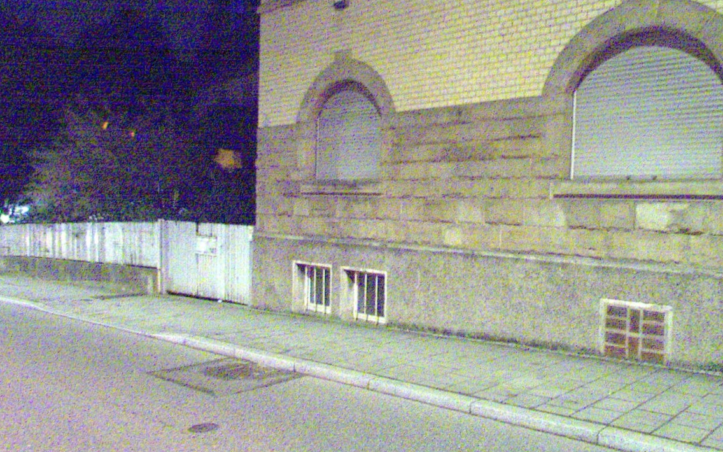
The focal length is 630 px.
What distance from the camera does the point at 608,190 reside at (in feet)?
20.7

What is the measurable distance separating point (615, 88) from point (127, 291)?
11.8 m

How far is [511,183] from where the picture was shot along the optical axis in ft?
23.9

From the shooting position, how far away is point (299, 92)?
1033 cm

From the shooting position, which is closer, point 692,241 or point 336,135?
point 692,241

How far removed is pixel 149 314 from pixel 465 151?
248 inches

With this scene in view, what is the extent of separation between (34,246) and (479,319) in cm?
1649

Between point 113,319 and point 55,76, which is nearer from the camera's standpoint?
point 113,319

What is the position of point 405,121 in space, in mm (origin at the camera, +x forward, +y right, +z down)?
(8542, 607, -1369)

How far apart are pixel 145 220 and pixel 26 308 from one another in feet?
11.0

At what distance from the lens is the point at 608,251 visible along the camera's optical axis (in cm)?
636

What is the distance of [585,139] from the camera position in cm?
681

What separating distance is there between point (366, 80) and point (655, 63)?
4198 millimetres

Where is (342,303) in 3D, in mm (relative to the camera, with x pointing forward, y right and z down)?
(9527, -257, 1122)

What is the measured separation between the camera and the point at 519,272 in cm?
713

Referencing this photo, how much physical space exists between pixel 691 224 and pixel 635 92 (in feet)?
4.99

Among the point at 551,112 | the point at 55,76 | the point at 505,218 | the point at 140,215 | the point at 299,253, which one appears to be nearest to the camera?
the point at 551,112

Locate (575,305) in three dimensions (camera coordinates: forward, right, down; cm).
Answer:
(660, 229, 83)

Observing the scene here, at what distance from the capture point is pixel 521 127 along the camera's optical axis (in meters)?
7.14

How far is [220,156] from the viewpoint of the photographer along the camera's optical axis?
24.1m

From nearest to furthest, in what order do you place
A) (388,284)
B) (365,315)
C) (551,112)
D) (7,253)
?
(551,112)
(388,284)
(365,315)
(7,253)

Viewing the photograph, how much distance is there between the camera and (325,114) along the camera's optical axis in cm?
1019

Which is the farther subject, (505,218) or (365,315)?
(365,315)
